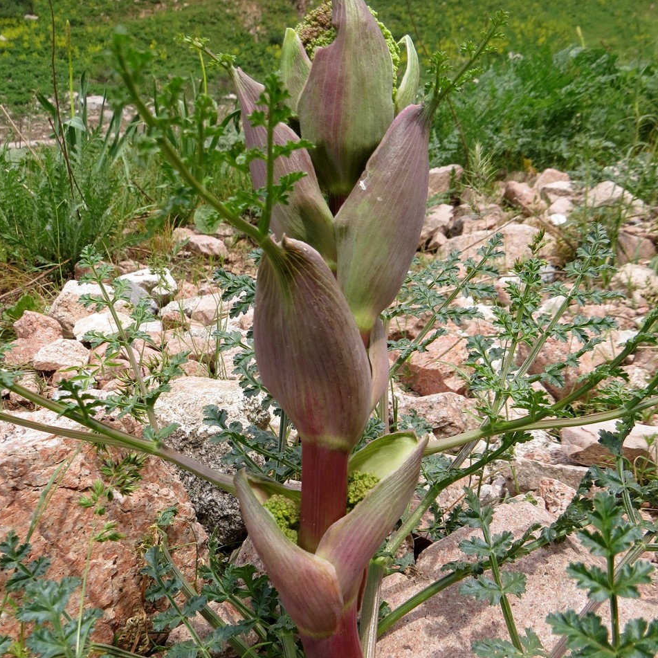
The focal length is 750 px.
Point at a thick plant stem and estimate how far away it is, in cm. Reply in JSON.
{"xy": [321, 492], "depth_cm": 45.6}
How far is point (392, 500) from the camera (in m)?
0.445
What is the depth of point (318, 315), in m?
0.403
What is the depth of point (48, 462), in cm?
62.7
